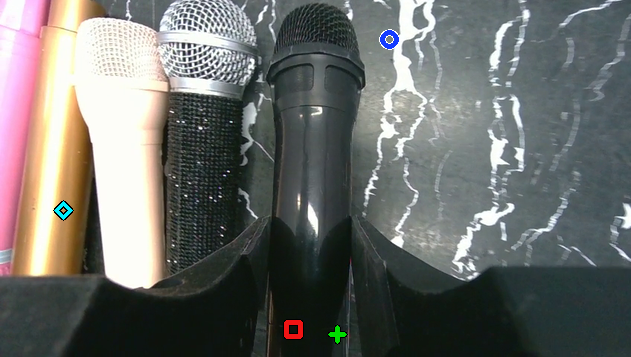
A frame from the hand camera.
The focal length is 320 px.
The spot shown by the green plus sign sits 13.4 centimetres from the camera.
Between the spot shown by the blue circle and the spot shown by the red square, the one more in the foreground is the spot shown by the red square.
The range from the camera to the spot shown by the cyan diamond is 18.9 centimetres.
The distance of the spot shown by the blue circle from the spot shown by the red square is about 16.1 centimetres.
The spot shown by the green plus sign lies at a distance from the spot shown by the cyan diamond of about 17.4 centimetres.
